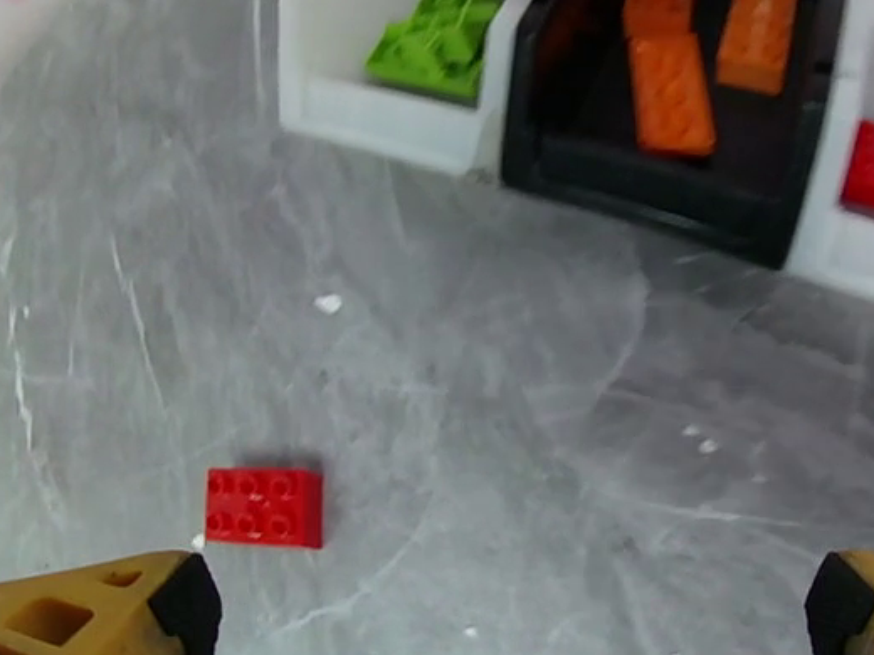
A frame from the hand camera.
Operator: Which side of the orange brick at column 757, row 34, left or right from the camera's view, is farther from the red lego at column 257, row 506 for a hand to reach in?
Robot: Right.
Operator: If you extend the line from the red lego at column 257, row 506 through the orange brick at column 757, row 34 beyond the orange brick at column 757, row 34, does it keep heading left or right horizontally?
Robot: Right.
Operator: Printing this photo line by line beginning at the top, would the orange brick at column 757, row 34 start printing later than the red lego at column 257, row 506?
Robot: No.
